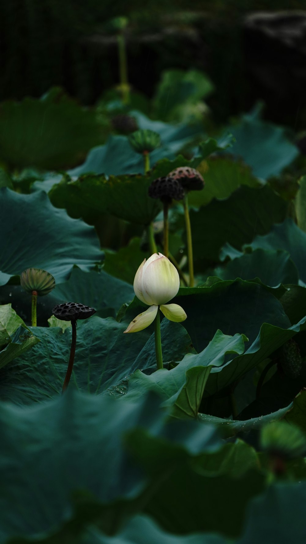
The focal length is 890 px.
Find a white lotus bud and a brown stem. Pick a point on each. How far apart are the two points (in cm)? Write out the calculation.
White lotus bud: pixel (156, 281), depth ≈ 172.3 cm
Brown stem: pixel (71, 357), depth ≈ 176.7 cm
Offset in the image plane ≈ 22.8 cm
Depth offset = 176.7 − 172.3 = 4.4 cm
Distance = √(offset in the image plane² + depth offset²) = √(22.8² + 4.4²) = 23.2 cm
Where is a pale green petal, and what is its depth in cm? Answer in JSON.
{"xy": [143, 320], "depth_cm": 177.8}
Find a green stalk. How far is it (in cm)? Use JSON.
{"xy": [188, 241], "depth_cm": 237.6}
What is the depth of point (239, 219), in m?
2.643
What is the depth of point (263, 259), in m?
2.218
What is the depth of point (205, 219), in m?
2.676
